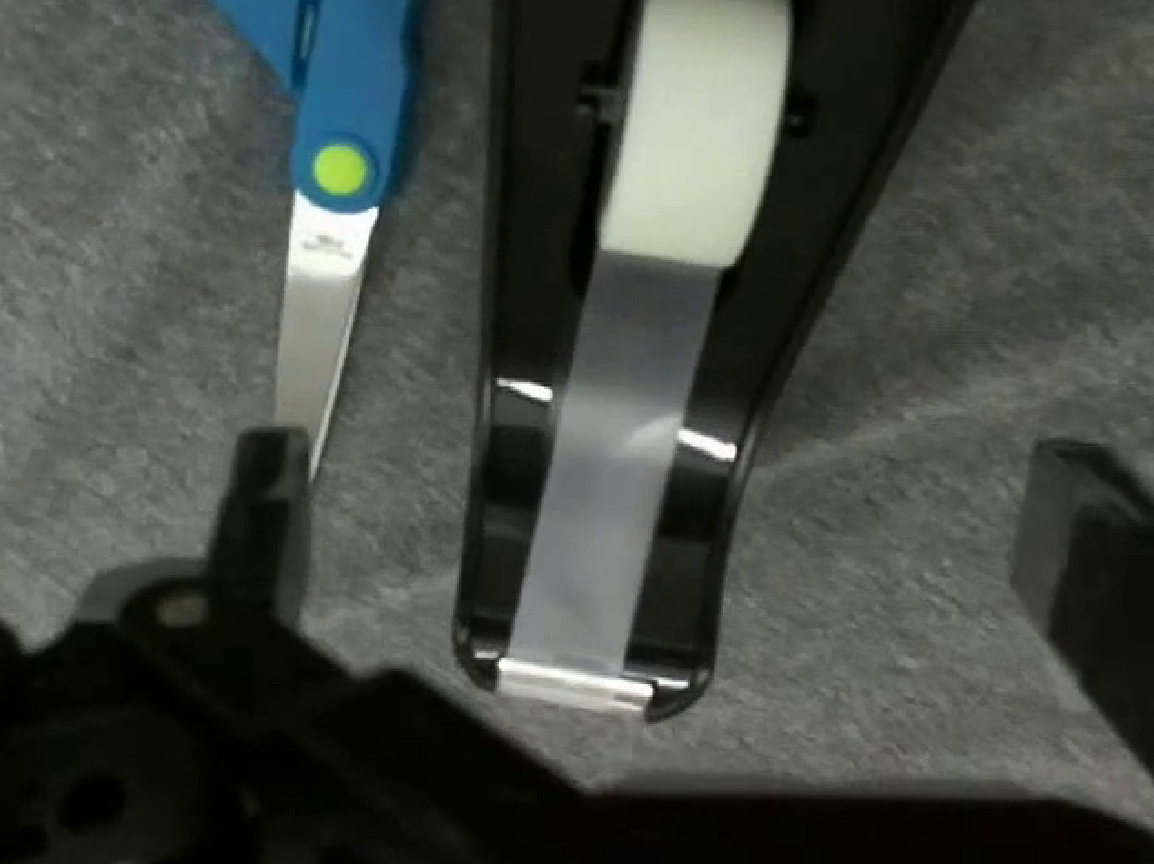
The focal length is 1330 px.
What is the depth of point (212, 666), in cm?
10.7
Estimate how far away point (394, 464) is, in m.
0.292
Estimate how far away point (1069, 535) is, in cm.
15.0
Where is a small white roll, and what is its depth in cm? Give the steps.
Position in the image: (714, 15)
Opposite edges: (623, 103), (777, 131)
Apparent span = √((777 - 623)² + (131 - 103)²) = 157 px
Actual span ≈ 2.1 cm
Depth = focal length × actual span / apparent span = 1330 × 2.1 / 157 = 17.8 cm
